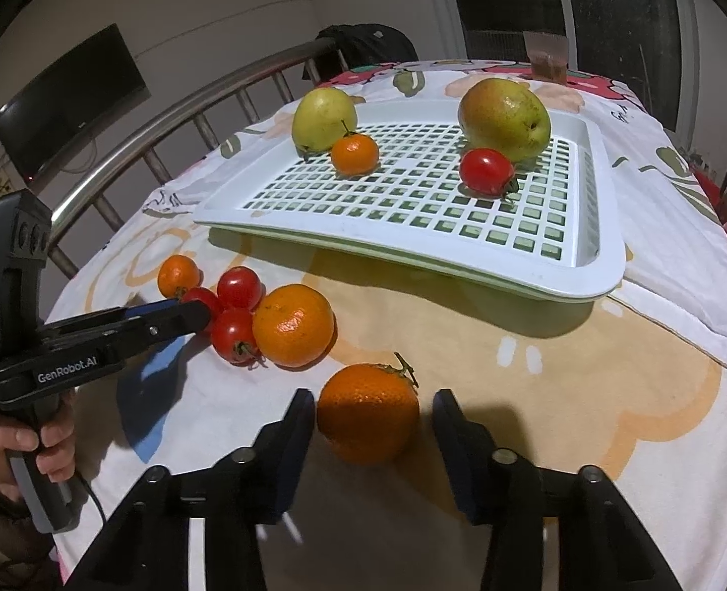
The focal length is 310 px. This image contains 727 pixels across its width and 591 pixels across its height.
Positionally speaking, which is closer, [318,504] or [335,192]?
[318,504]

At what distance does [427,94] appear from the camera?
1.385 feet

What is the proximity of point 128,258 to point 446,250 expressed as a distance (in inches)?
14.76

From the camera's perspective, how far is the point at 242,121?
0.647 m

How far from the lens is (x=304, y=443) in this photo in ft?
0.319

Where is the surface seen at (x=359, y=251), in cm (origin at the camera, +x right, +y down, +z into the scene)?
(-0.2, -2.1, 14.5)

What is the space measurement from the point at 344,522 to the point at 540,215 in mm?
189

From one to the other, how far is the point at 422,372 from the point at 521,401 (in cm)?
4.6

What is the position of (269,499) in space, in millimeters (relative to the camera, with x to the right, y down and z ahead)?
(-24, 51, 63)

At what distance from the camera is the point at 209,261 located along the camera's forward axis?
243 mm

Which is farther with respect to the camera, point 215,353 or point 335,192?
point 335,192

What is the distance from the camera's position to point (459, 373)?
12.7 cm

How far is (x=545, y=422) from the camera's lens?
10.2 cm

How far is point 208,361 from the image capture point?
0.559 ft

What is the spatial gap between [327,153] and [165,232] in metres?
0.212

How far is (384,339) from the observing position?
0.148 metres

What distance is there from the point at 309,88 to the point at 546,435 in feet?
3.315

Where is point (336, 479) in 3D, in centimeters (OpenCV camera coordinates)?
(-1.2, 7.5, 11.1)

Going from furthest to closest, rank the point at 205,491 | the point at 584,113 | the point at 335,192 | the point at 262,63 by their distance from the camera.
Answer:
the point at 262,63 → the point at 584,113 → the point at 335,192 → the point at 205,491

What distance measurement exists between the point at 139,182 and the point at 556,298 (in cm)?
70.5

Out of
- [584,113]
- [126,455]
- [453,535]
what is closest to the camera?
[453,535]

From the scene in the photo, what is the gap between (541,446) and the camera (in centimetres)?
9.6

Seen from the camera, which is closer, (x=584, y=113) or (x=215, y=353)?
(x=215, y=353)
